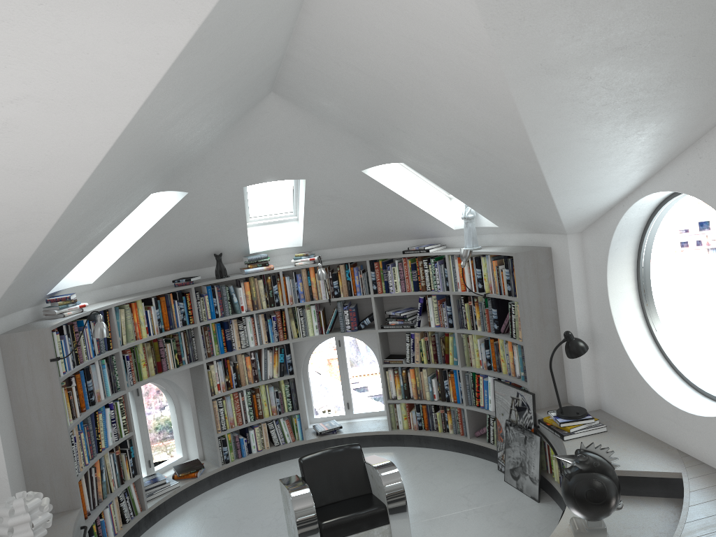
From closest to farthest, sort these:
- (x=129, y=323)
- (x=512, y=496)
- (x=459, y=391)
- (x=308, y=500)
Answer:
(x=308, y=500)
(x=512, y=496)
(x=129, y=323)
(x=459, y=391)

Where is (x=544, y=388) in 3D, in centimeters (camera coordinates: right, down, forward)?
(160, 119, 531)

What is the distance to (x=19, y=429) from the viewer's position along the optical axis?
4.47 m

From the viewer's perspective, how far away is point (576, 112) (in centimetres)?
300

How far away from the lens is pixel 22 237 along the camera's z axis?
3.02 metres

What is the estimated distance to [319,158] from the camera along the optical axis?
5400 millimetres

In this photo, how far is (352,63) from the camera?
10.6 ft

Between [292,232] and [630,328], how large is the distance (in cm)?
353

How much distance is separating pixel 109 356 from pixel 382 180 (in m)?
2.86

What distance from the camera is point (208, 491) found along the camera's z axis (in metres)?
6.15

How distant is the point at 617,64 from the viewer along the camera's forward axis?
104 inches

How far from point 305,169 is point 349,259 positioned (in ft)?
4.61

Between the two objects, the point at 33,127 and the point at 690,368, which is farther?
the point at 690,368

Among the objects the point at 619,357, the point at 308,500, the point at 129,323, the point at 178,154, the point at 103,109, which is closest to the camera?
the point at 103,109

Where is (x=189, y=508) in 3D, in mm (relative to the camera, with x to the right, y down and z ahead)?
(-1586, 2441, 5846)

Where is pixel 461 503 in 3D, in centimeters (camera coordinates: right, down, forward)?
(88, 216, 527)

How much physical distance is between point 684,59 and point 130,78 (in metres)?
2.31

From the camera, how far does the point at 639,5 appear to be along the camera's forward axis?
7.51ft

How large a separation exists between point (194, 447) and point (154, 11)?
558 centimetres

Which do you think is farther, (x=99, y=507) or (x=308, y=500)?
(x=99, y=507)

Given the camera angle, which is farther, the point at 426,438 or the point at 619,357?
the point at 426,438

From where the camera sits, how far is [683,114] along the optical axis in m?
3.27

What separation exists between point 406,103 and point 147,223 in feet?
9.29
